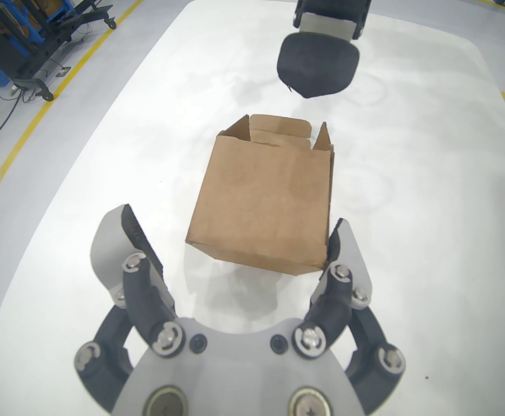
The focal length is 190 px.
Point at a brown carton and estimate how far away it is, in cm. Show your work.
Position in the image: (262, 210)
Endpoints: (204, 178), (329, 203)
Size in the image = √((329 − 204)² + (203 − 178)²) = 127 px
Physical size ≈ 7.2 cm
Depth = focal length × physical size ÷ size in the image = 190 × 7.2 ÷ 127 = 10.8 cm
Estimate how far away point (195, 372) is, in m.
0.051
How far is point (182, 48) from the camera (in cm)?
31.2
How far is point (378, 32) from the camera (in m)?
0.300
